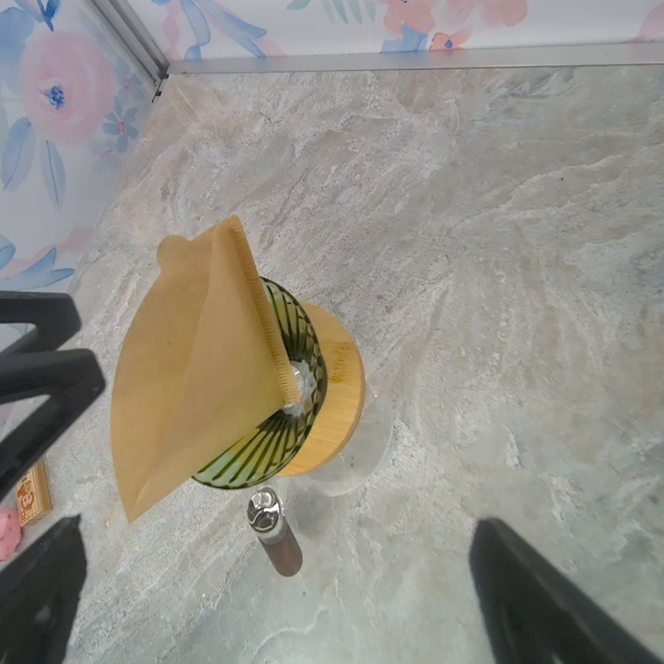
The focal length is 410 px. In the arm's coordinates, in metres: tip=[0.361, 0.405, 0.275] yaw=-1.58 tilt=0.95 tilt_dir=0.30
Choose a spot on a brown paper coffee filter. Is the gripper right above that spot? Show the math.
Brown paper coffee filter: at (218, 309)
Spot straight below the gripper: (406, 511)
Gap right in the image ≈ -0.049 m
Gap up in the image ≈ 0.083 m
Image right, in the arm's axes = (cos(yaw), sin(yaw)) = (cos(-1.58), sin(-1.58)) = (-0.009, -1.000)
Image up, in the arm's axes = (-sin(yaw), cos(yaw)) = (1.000, -0.009)
Move = gap right * image right + gap up * image up = -0.049 * (-0.009, -1.000) + 0.083 * (1.000, -0.009) = (0.083, 0.048) m
New position = tip + move = (0.361, 0.405) + (0.083, 0.048) = (0.444, 0.453) m
Length of the move = sqrt(0.083^2 + 0.048^2) = 0.096 m
Lined up (within 0.02 m)? 0.096 >= 0.02, so no
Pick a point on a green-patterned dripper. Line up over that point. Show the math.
Green-patterned dripper: at (267, 447)
Spot straight below the gripper: (406, 511)
Gap right in the image ≈ -0.044 m
Gap up in the image ≈ 0.031 m
Image right, in the arm's axes = (cos(yaw), sin(yaw)) = (cos(-1.58), sin(-1.58)) = (-0.009, -1.000)
Image up, in the arm's axes = (-sin(yaw), cos(yaw)) = (1.000, -0.009)
Move = gap right * image right + gap up * image up = -0.044 * (-0.009, -1.000) + 0.031 * (1.000, -0.009) = (0.031, 0.044) m
New position = tip + move = (0.361, 0.405) + (0.031, 0.044) = (0.392, 0.449) m
Length of the move = sqrt(0.031^2 + 0.044^2) = 0.054 m
Lined up before moving (within 0.02 m)? 0.054 >= 0.02, so no
